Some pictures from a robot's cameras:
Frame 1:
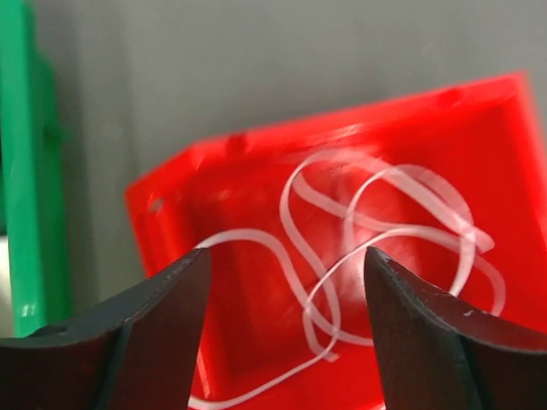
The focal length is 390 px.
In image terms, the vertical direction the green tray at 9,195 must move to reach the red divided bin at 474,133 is up.
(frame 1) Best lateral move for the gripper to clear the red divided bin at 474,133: left.
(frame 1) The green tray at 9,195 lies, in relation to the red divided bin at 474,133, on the left side of it in the image.
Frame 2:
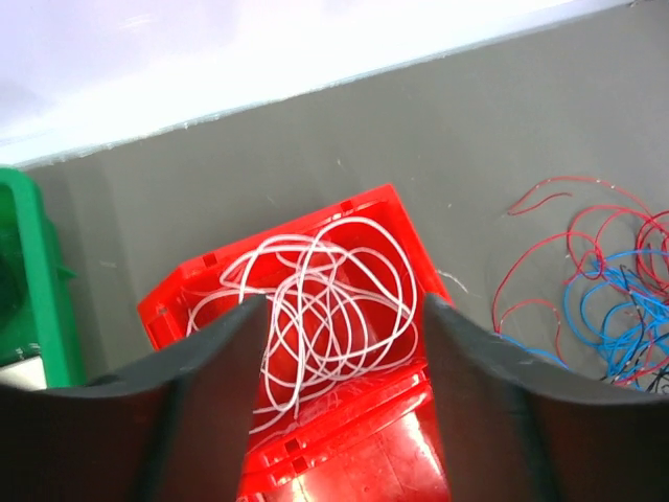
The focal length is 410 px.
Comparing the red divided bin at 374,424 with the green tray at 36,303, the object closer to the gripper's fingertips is the red divided bin.
